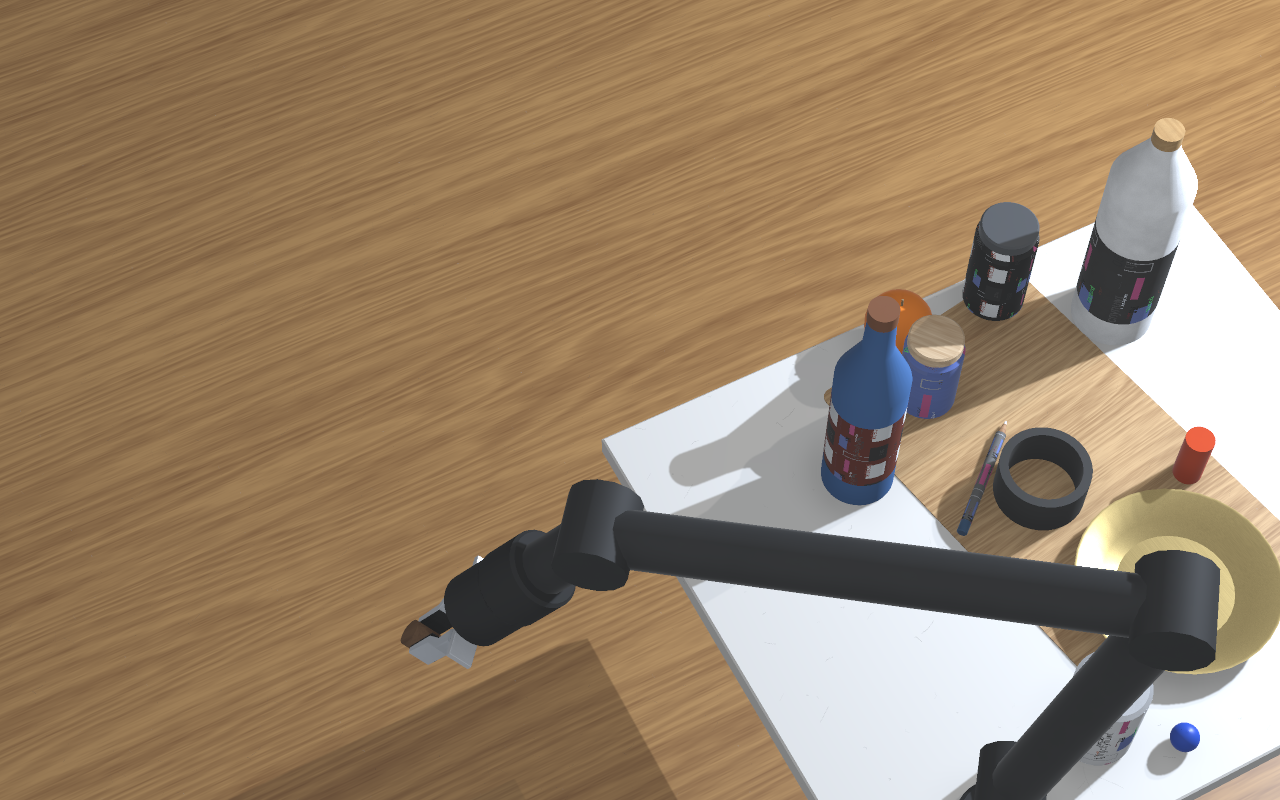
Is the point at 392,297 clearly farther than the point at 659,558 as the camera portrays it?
Yes

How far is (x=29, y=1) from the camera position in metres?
3.591

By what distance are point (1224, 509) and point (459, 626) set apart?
83.4 cm

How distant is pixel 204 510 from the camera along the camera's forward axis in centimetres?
306.9

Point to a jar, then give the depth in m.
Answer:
(934, 364), 2.183 m

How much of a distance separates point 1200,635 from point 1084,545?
60.4 cm

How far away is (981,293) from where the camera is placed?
2301mm

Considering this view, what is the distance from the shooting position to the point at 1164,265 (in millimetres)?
2214

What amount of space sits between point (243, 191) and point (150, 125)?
0.211m

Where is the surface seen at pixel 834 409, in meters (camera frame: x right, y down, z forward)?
(0.191, 0.009, 2.104)

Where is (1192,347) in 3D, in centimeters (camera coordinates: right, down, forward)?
(59.8, -5.7, 232.2)

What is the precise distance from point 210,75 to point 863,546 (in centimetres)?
213.1

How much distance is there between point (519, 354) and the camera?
321.0 cm

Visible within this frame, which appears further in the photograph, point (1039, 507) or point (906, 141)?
point (906, 141)

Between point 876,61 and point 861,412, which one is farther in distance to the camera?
point 876,61

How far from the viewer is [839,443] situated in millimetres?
2136

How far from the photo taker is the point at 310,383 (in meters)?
3.184

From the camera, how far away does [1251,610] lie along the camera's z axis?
7.019 feet
